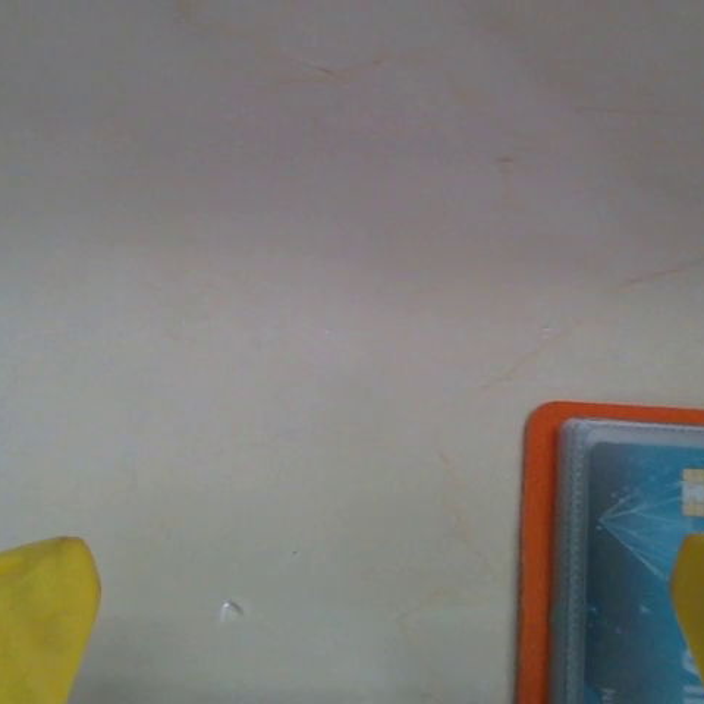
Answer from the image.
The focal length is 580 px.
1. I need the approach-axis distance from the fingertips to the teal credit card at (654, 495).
The teal credit card at (654, 495): 3.7cm.
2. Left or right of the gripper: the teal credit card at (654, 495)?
The answer is right.
